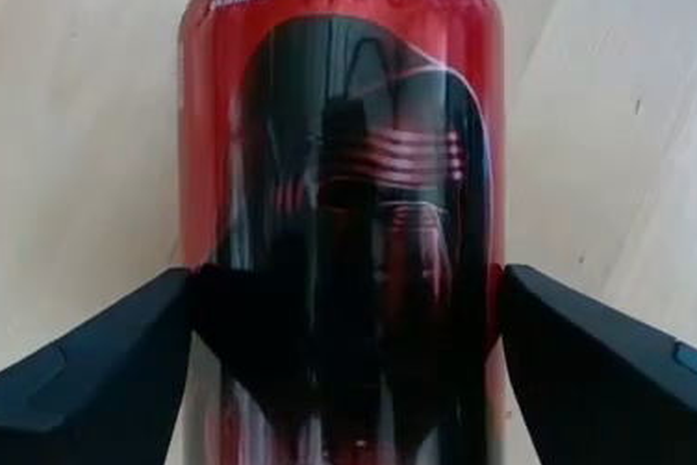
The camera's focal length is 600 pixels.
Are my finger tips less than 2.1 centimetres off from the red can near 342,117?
no
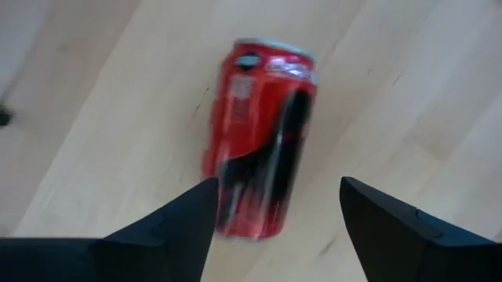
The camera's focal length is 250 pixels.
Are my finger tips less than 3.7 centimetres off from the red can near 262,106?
no
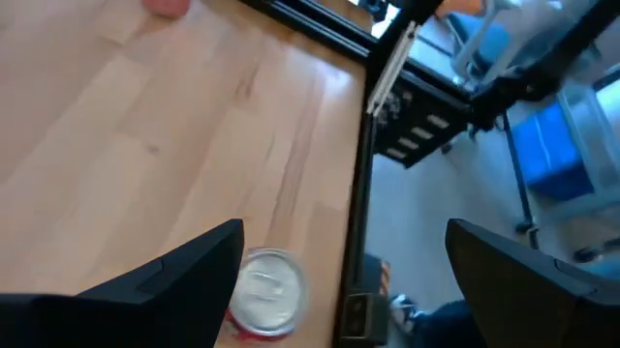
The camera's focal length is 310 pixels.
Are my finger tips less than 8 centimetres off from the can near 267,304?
no
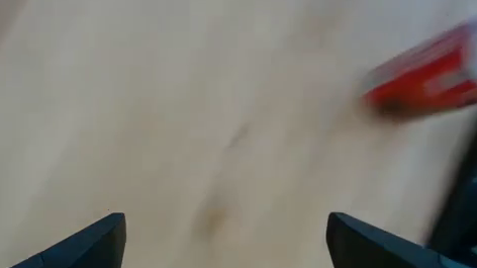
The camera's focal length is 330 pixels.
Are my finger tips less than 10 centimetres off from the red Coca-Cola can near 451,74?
no
